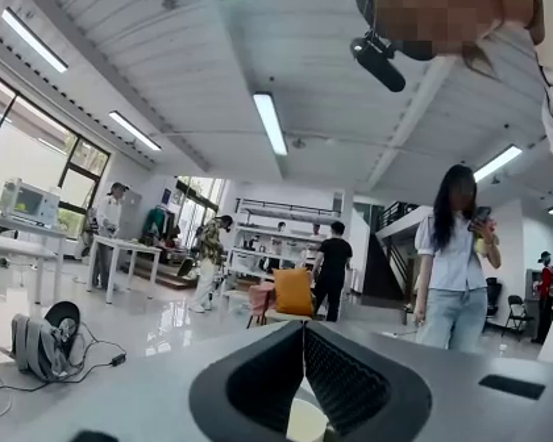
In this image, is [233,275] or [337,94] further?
[233,275]

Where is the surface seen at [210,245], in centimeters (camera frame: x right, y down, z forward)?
(-99.5, 35.9, 291.6)

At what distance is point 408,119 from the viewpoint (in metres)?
1.940

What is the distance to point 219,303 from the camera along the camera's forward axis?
3409 mm

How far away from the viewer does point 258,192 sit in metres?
5.487

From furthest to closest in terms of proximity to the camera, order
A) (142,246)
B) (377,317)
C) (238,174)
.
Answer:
(238,174)
(377,317)
(142,246)

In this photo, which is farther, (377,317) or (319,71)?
(377,317)

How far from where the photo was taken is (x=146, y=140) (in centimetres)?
325.3

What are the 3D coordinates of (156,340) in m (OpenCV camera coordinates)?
(-1.205, 1.147, 1.643)

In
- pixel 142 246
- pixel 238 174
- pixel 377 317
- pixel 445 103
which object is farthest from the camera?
pixel 238 174

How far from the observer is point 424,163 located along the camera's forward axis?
2.815m

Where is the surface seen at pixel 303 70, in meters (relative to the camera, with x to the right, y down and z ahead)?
(0.257, -1.663, 1.869)

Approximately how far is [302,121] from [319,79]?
0.797 meters

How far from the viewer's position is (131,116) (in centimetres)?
301.5

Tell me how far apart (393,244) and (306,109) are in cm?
440.5

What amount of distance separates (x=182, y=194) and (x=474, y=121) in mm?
6797

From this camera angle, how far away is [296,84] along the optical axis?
2089 mm

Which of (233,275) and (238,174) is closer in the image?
(233,275)

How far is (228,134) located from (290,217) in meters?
1.957

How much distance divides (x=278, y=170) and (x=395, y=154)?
2.234 meters

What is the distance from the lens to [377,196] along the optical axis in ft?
13.111

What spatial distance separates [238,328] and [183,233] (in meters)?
4.224

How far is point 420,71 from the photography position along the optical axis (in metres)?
1.417
